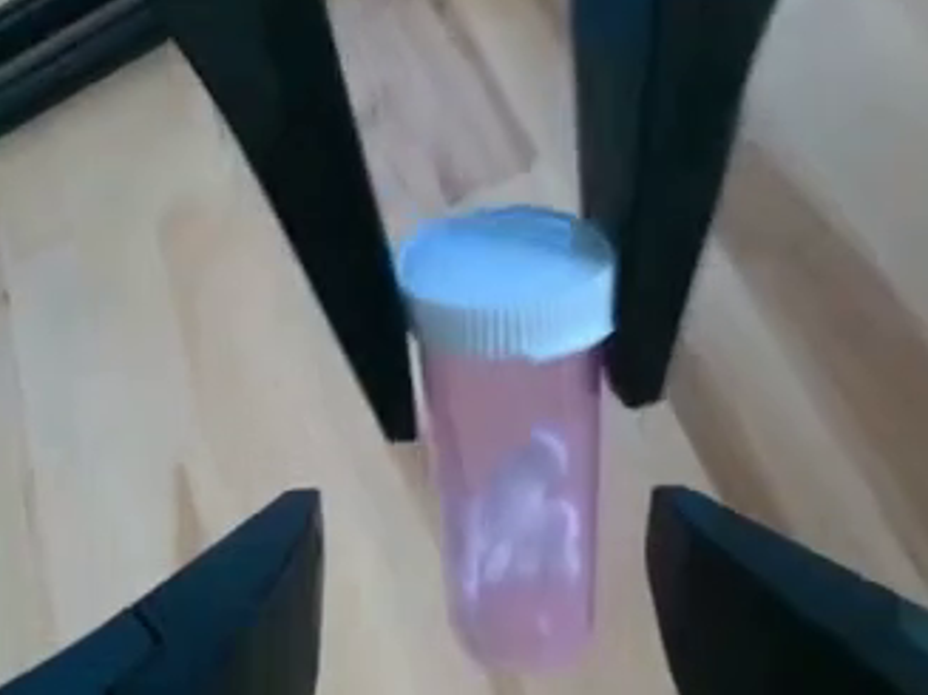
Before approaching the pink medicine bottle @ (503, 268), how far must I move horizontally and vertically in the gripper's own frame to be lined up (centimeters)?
right: 0.1 and up: 2.8
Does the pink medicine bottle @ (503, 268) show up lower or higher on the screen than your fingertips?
higher
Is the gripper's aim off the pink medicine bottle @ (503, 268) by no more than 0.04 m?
yep
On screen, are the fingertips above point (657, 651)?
yep
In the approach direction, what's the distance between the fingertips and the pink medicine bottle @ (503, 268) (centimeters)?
1.3
